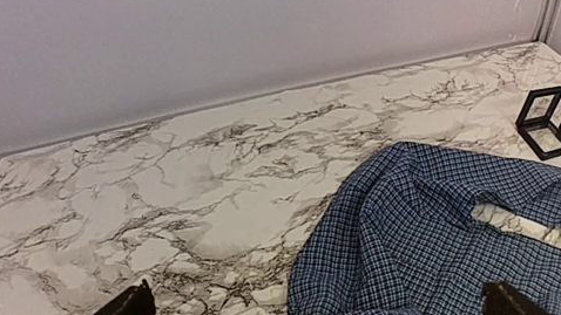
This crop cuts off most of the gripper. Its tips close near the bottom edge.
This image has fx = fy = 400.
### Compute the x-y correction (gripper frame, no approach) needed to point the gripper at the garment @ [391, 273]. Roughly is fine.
Right by 72 mm and down by 205 mm.

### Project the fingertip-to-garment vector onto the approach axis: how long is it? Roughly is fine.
190 mm.

